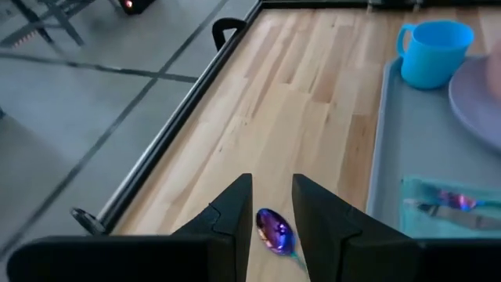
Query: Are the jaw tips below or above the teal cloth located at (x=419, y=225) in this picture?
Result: above
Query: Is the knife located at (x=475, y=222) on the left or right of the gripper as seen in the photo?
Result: right
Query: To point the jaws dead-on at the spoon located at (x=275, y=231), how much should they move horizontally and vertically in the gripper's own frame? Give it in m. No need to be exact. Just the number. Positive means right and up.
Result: [0.02, -0.17]
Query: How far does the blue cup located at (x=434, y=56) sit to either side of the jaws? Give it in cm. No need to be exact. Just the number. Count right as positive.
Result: 28
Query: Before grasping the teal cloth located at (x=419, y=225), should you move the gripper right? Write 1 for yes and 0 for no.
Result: 1
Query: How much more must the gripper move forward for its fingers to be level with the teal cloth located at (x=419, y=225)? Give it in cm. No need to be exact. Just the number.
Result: 17
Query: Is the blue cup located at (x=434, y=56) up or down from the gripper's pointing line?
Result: up
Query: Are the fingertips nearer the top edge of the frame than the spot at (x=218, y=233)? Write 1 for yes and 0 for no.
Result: 1
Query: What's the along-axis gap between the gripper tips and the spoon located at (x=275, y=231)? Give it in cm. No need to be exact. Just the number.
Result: 18
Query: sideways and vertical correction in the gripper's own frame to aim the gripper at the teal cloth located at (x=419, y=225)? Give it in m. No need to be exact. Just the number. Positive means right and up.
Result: [0.20, -0.15]
